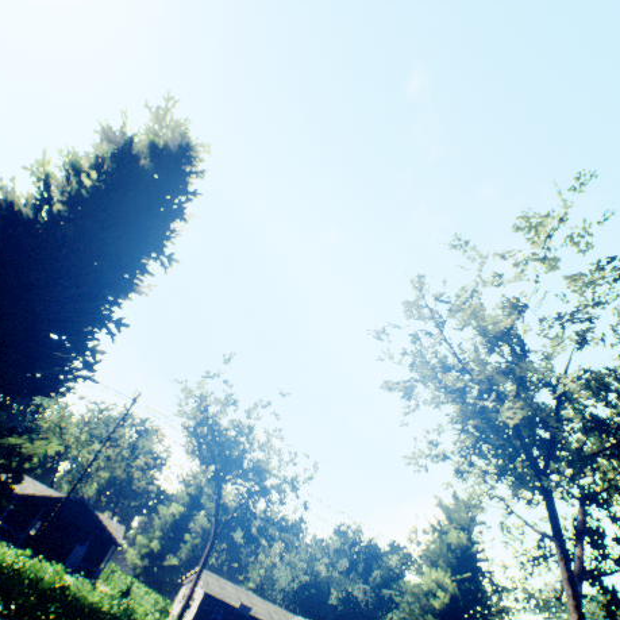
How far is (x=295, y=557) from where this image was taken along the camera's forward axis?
71.4 m

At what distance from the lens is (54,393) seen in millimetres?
16163

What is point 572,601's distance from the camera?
15554 millimetres

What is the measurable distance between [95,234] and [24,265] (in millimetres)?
2931

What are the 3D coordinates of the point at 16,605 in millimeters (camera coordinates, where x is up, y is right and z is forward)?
(-12442, -12266, 17249)

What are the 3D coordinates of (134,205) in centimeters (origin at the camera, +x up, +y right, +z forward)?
(417, -715, 1801)

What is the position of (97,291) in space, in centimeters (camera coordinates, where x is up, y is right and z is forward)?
(61, -750, 1541)

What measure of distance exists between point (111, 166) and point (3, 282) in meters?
6.97

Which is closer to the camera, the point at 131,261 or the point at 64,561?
the point at 131,261

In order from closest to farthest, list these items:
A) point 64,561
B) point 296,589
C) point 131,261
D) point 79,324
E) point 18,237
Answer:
point 18,237
point 79,324
point 131,261
point 64,561
point 296,589

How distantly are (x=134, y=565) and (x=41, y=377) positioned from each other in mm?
75723

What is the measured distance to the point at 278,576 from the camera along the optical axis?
68.4m

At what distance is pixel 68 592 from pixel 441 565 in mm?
21309

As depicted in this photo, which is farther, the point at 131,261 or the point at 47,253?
the point at 131,261

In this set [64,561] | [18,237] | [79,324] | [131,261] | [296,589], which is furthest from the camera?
[296,589]

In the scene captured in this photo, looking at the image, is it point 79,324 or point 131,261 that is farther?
point 131,261

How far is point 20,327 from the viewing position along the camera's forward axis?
1313 cm

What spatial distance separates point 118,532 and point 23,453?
38423 millimetres

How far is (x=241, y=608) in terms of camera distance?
4822 cm

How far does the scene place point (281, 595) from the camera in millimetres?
71223

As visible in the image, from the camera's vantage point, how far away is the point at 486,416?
62.6 feet

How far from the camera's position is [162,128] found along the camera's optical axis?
19457mm

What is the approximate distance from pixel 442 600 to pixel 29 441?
24.1 meters
